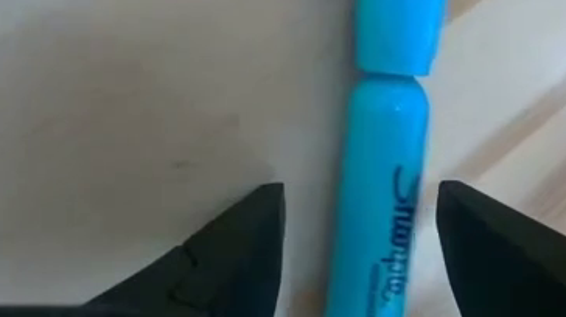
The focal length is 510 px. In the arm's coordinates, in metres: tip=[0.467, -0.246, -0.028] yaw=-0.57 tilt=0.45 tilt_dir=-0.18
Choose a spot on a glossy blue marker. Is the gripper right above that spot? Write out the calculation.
Glossy blue marker: pixel (384, 177)
Spot straight below the gripper: (363, 207)
Error right in the picture ≈ -0.003 m
Error up in the picture ≈ 0.011 m
Picture right, in the arm's axes = (cos(yaw), sin(yaw)) = (cos(-0.57), sin(-0.57)) = (0.842, -0.540)
Picture up, in the arm's axes = (-sin(yaw), cos(yaw)) = (0.540, 0.842)
Move = error right × picture right + error up × picture up = -0.003 × (0.842, -0.540) + 0.011 × (0.540, 0.842) = (0.003, 0.011) m
New position = tip + move = (0.467, -0.246) + (0.003, 0.011) = (0.470, -0.235) m
Length of the move = √(0.003² + 0.011²) = 0.011 m
Lined up (within 0.02 m)? 0.011 < 0.02, so yes
